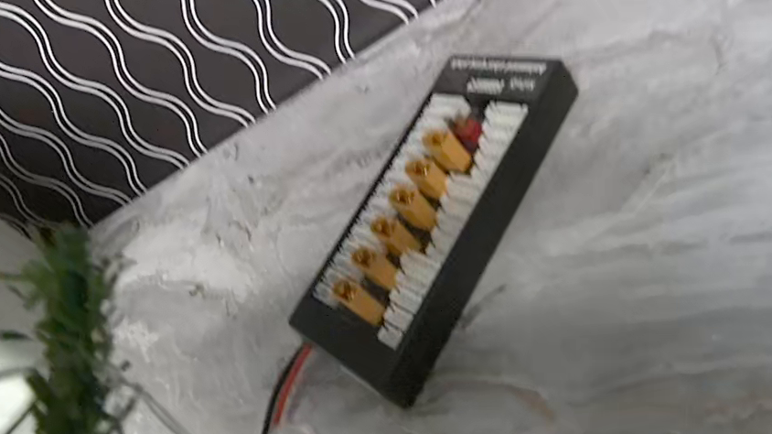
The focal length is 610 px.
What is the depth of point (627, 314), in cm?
19.5
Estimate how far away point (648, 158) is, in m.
0.224
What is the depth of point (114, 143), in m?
0.549
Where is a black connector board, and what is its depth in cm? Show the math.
Pixel: (387, 295)
Opposite edges: (347, 367), (522, 59)
Span in pixels = √((522 − 347)² + (367 − 59)²) = 354 px
Actual span ≈ 14.2 cm
Distance from the camera = focal length × actual span / span in pixels = 610 × 14.2 / 354 = 24.5 cm
